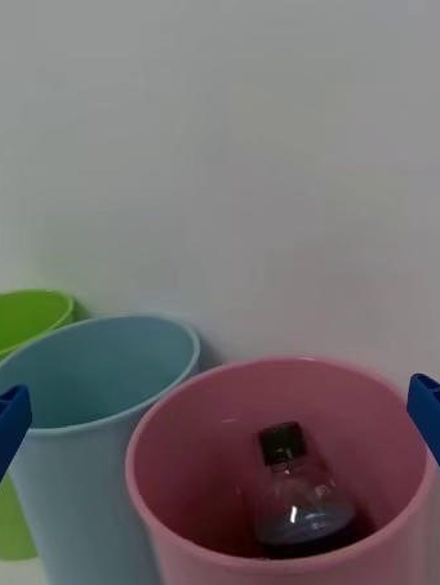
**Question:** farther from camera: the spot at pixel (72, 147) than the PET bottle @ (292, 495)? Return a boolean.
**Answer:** True

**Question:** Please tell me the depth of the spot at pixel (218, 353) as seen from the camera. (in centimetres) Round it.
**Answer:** 43 cm

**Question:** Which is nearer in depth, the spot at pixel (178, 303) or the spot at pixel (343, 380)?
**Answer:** The spot at pixel (343, 380)

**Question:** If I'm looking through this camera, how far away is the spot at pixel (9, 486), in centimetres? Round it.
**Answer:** 47 cm

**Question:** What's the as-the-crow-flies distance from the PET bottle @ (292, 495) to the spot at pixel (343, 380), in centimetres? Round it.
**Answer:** 8 cm

